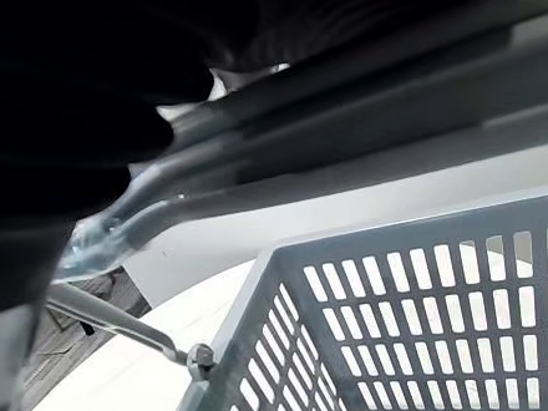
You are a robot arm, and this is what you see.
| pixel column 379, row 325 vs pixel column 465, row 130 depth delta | 21 centimetres. |
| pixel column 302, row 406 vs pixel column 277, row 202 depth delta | 17 centimetres. |
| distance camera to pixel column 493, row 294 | 24 centimetres. |
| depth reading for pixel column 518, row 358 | 25 centimetres. |
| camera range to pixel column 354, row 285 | 26 centimetres. |
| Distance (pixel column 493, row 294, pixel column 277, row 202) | 22 centimetres. |
